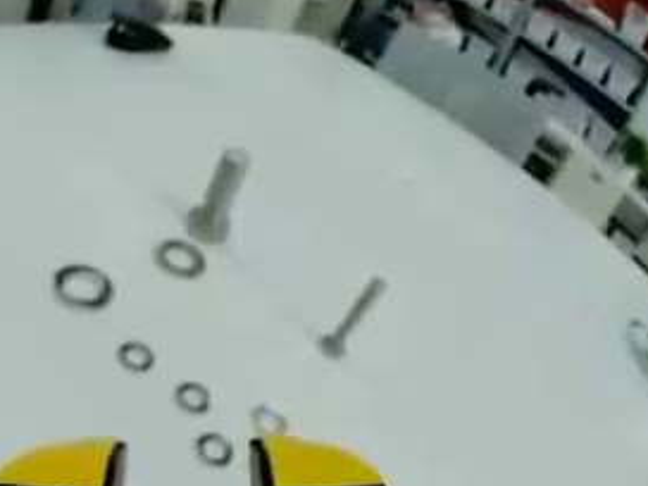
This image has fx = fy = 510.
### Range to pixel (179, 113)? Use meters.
0.50 m

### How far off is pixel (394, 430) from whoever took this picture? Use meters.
0.30 m

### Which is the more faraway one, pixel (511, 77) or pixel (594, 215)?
pixel (511, 77)

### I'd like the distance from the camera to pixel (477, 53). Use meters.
4.88 m

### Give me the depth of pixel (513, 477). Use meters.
0.31 m

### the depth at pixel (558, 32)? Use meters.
4.58 m

